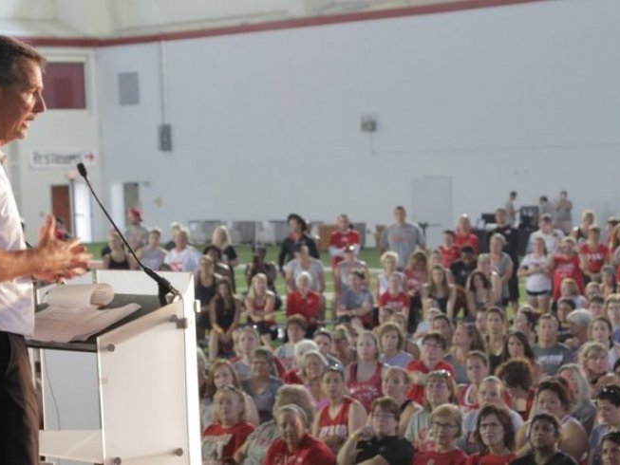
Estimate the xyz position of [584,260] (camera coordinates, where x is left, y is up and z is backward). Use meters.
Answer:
(-3.23, -0.33, -15.97)

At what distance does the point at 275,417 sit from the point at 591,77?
20942mm

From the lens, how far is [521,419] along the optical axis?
25.6 feet

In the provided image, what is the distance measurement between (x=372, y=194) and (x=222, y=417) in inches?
926

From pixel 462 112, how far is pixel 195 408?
26.7 metres

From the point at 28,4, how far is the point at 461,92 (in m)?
14.2

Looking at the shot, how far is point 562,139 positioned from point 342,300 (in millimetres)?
14150

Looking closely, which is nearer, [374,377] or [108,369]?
[108,369]

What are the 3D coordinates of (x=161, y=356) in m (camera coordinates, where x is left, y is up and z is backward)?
(0.34, -0.28, -3.07)

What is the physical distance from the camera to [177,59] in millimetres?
35007

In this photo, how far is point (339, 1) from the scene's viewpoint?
110 feet

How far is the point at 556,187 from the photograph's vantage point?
1110 inches

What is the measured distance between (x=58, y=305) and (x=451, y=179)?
88.7 ft

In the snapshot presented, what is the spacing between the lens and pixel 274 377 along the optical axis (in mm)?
9264

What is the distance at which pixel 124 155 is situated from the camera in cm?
3687

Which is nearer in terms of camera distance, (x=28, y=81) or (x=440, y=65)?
(x=28, y=81)

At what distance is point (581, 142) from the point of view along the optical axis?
91.0 ft

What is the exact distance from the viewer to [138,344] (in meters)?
3.02

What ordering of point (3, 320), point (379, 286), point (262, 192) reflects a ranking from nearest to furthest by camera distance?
1. point (3, 320)
2. point (379, 286)
3. point (262, 192)

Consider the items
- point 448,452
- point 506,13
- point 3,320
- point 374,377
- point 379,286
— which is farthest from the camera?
point 506,13

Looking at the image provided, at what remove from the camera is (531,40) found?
1106 inches

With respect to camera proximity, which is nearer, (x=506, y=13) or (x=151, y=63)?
(x=506, y=13)

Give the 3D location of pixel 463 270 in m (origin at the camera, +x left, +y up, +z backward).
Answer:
(-1.83, -0.46, -16.12)
